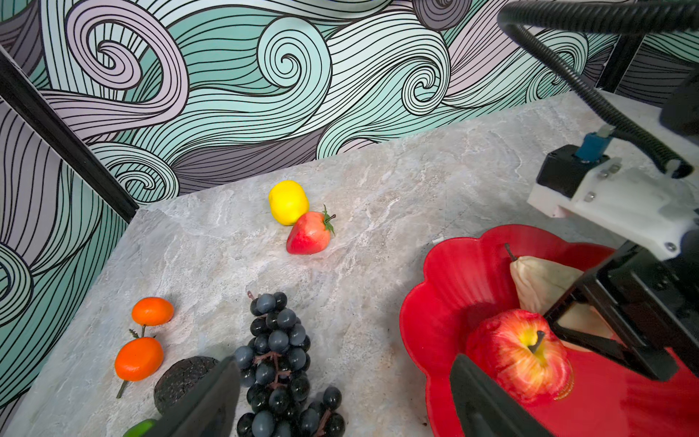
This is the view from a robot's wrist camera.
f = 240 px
- How far is the red scalloped fruit bowl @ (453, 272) from my fingertips?
(A) 22.5 centimetres (B) 45.8 centimetres (C) 11.0 centimetres
- A
- How far is the red apple from my fingertips?
(A) 11.0 centimetres (B) 17.2 centimetres
- B
